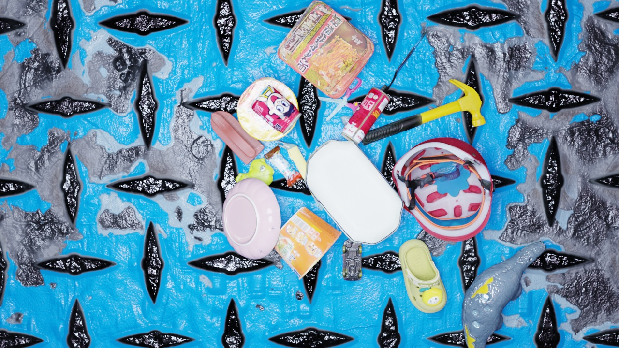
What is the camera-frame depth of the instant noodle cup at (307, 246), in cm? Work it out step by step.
Opposite edges: (323, 220), (286, 262)
Physical size across the view ≈ 13.4 cm
Size in the image = √((323 - 286)² + (262 - 220)²) = 56 px
Focal length ≈ 440 px
Depth = focal length × physical size / size in the image = 440 × 13.4 / 56 = 105.3 cm
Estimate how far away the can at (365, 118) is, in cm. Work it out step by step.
Opposite edges: (382, 90), (348, 140)
Physical size across the view ≈ 14.2 cm
Size in the image = √((382 - 348)² + (140 - 90)²) = 60 px
Depth = focal length × physical size / size in the image = 440 × 14.2 / 60 = 104.1 cm
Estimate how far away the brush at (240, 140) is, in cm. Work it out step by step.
Opposite edges: (212, 113), (255, 156)
Physical size across the view ≈ 14.7 cm
Size in the image = √((255 - 212)² + (156 - 113)²) = 61 px
Depth = focal length × physical size / size in the image = 440 × 14.7 / 61 = 106.0 cm
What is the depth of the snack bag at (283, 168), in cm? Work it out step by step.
Opposite edges: (270, 150), (295, 182)
Physical size across the view ≈ 10.1 cm
Size in the image = √((295 - 270)² + (182 - 150)²) = 41 px
Depth = focal length × physical size / size in the image = 440 × 10.1 / 41 = 108.4 cm
